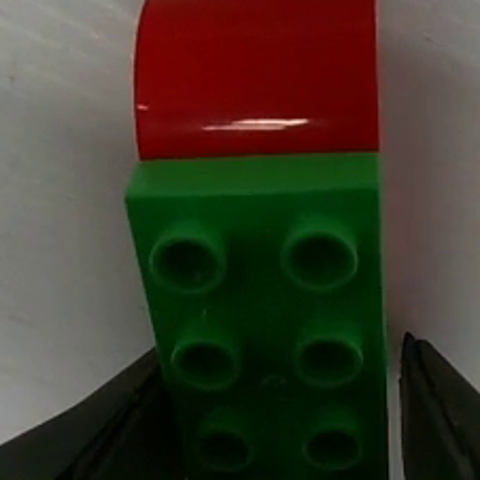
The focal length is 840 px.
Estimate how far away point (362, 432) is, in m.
0.122
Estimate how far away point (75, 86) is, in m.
0.123
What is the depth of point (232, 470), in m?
0.124
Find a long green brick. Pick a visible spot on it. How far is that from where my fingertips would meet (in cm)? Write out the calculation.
Where the fingertips would meet: at (296, 360), depth ≈ 14.9 cm
Long green brick: at (258, 245), depth ≈ 10.3 cm
Ahead = object depth - fingertip depth = 10.3 - 14.9 = -4.6 cm
Right of the fingertips ≈ -0.3 cm
Down from the fingertips ≈ -1.9 cm
Distance = √(ahead² + right² + down²) = √((-4.6)² + (-0.3)² + (-1.9)²) = 5.0 cm
